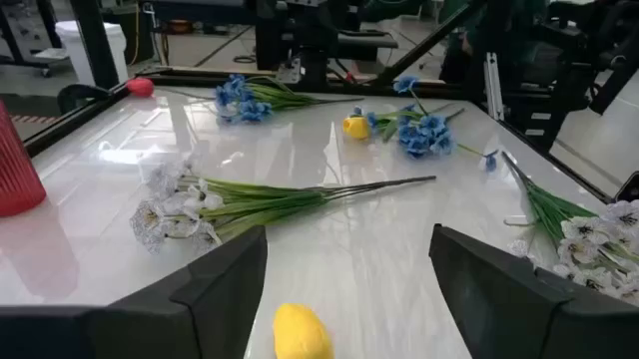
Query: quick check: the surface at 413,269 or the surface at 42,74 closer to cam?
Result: The surface at 413,269
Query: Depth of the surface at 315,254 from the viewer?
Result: 30.4 centimetres
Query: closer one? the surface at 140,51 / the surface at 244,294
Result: The surface at 244,294
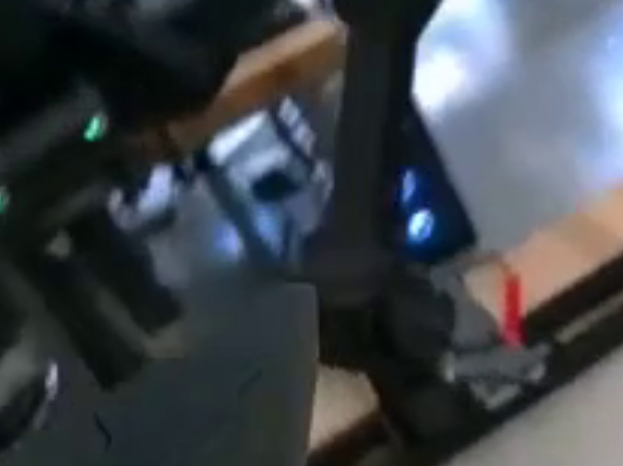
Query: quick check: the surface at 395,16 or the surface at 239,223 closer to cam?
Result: The surface at 395,16
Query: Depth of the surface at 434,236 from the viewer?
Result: 247.1 centimetres
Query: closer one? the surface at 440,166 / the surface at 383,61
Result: The surface at 383,61
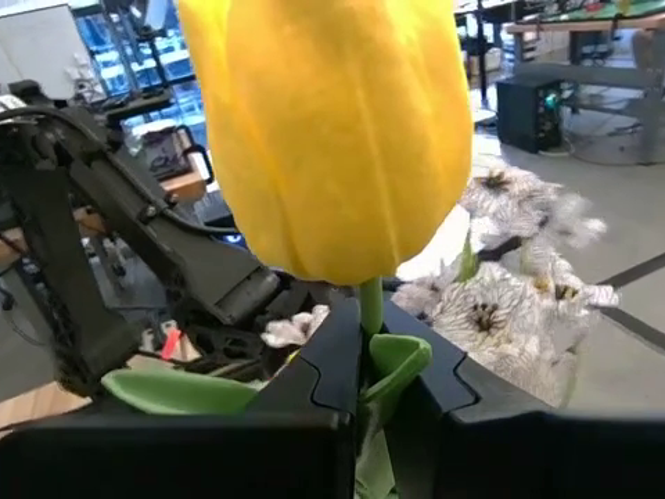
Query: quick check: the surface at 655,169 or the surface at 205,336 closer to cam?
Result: The surface at 205,336
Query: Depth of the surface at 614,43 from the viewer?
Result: 317.6 centimetres
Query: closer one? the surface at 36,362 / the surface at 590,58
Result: The surface at 36,362
